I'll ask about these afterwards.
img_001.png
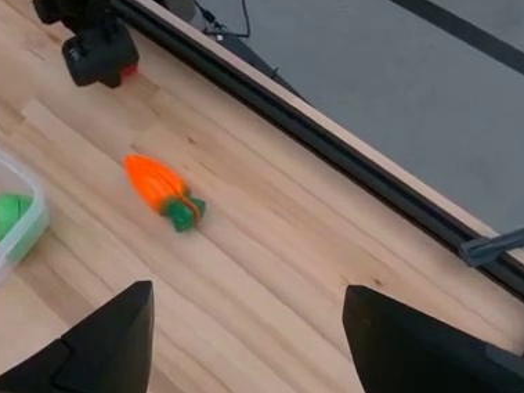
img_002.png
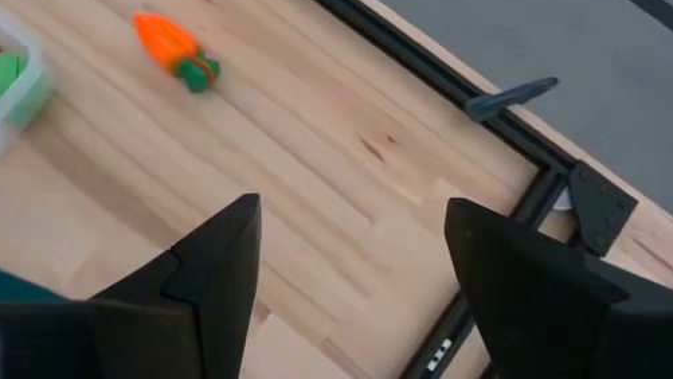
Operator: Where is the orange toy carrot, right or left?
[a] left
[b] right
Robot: [a]
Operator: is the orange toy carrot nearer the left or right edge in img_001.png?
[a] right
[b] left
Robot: [b]
